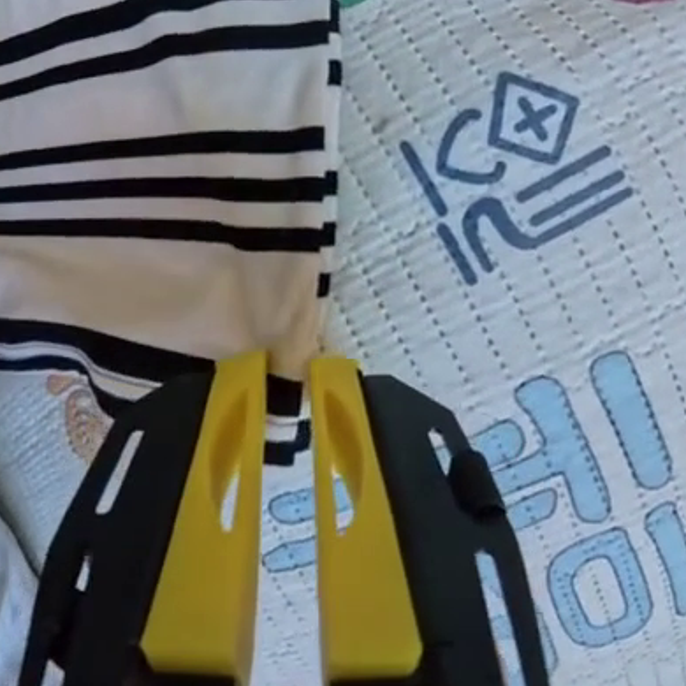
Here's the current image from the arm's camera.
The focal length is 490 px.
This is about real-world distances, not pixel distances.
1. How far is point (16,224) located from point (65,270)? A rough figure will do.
4 cm
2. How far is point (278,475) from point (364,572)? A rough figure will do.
10 cm
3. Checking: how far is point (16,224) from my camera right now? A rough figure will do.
18 cm
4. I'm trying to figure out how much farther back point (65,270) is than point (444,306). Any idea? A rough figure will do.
3 cm
